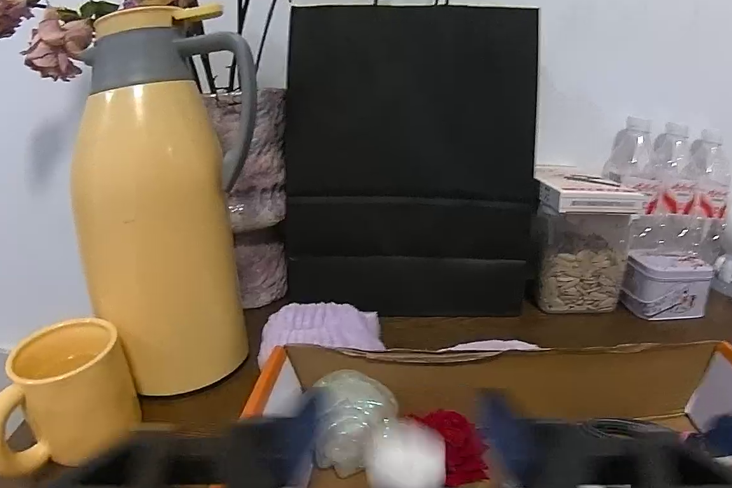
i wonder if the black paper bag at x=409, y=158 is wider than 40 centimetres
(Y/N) N
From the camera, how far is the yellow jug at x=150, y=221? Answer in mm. 307 millimetres
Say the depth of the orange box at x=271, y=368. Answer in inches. 10.7 inches
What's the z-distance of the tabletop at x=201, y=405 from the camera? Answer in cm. 34.7 centimetres
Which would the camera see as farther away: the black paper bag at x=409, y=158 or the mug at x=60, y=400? the black paper bag
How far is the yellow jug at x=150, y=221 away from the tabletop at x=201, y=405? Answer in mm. 150 millimetres
